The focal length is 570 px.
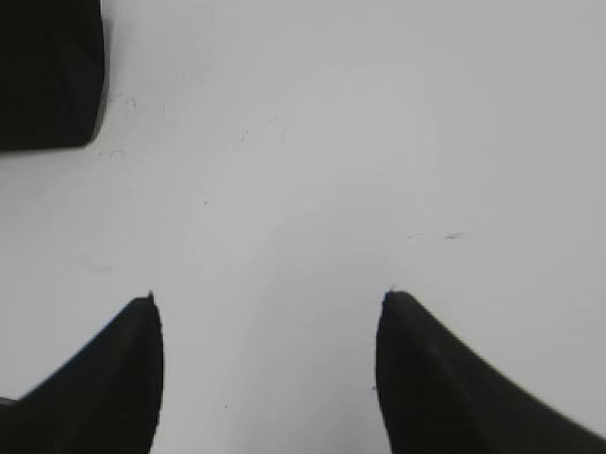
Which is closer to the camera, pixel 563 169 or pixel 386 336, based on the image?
pixel 386 336

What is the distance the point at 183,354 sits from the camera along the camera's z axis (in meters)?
0.336

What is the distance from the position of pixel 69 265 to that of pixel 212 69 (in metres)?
0.197

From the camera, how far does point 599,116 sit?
1.513 feet

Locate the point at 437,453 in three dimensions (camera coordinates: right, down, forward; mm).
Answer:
(21, 35, 89)

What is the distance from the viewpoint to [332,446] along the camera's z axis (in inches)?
12.41

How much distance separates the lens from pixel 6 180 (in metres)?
0.390

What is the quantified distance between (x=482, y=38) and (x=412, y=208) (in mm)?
195

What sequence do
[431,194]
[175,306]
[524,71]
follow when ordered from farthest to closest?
1. [524,71]
2. [431,194]
3. [175,306]

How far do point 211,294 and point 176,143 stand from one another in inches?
4.95

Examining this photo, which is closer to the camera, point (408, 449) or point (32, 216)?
point (408, 449)

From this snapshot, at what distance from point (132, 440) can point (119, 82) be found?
1.309ft

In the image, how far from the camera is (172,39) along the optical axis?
0.474 meters

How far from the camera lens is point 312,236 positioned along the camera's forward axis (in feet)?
1.263

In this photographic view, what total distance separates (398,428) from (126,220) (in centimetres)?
30.8

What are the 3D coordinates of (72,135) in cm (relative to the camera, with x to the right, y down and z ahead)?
(-16.5, -6.6, 40.1)

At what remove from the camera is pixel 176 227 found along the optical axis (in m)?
0.381

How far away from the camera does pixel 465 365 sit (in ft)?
0.297

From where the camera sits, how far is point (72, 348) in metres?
0.333

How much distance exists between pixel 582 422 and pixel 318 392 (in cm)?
15.0

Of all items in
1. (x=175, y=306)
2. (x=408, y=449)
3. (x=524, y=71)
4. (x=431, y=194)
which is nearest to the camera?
(x=408, y=449)

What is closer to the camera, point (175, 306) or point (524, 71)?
point (175, 306)

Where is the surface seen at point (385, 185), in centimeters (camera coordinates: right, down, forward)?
(6.0, -3.0, 41.2)
